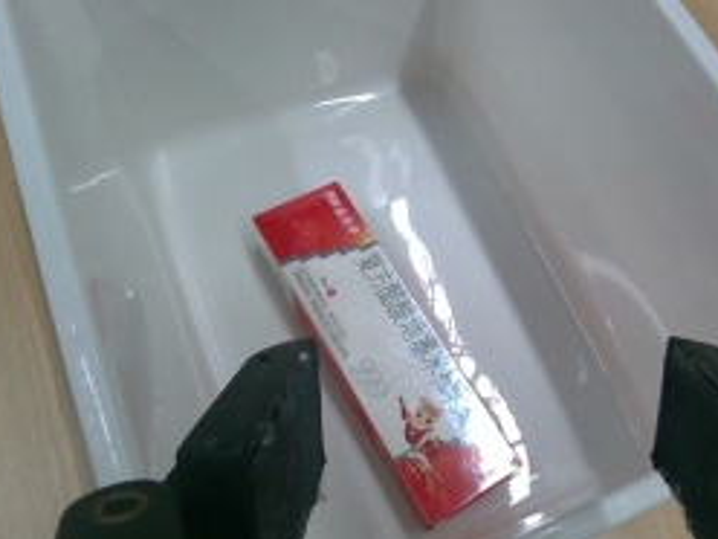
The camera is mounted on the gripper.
[request] In the real world, how long is the red-and-white box? Round it. Write numbers in words.
[reply] Fourteen centimetres.
[request] If I'm looking through this camera, how far away is the red-and-white box? Round it. Write numbers in words.
[reply] Twenty-three centimetres.
[request] will need to grip the red-and-white box, how wide is it
Round it. Write numbers in words.
[reply] Four centimetres.
